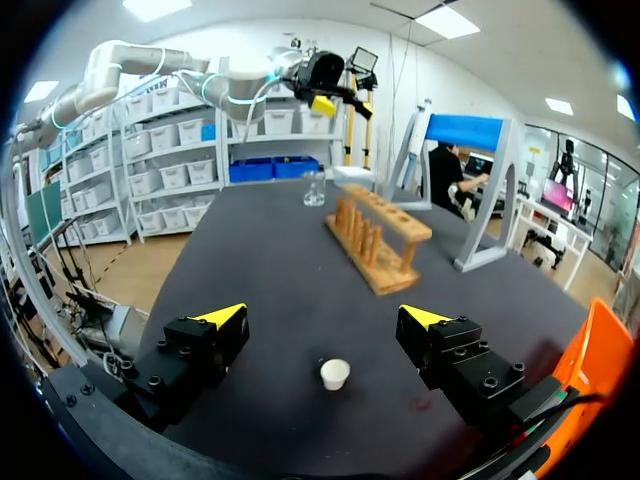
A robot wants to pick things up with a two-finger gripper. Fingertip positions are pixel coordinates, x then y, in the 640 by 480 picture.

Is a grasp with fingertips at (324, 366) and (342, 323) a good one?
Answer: No

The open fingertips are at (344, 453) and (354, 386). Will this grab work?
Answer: No

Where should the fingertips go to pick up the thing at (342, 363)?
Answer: [[309, 376], [359, 381]]

